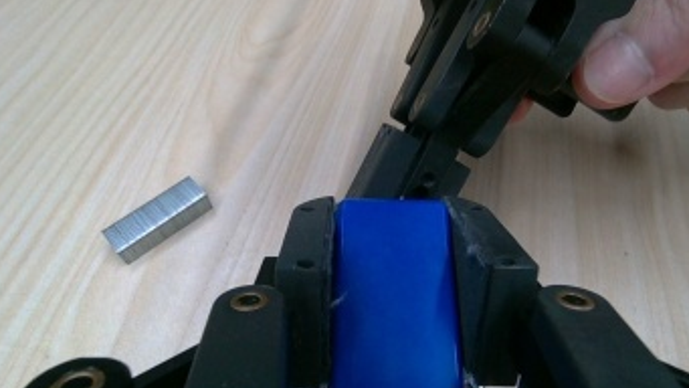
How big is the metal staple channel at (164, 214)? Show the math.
Actual size ≈ 3.5 cm
Edges: (113, 248), (201, 190)
Size in the image = √((201 - 113)² + (248 - 190)²) = 105 px
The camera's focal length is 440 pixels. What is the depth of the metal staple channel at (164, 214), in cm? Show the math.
Depth = focal length · actual size / size in the image = 440 · 3.5 / 105 = 14.7 cm
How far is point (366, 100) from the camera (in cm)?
19.5
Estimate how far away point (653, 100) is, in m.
0.13
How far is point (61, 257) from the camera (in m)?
0.15
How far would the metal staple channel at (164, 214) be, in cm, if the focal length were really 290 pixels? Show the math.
Depth = focal length · actual size / size in the image = 290 · 3.5 / 105 = 9.7 cm
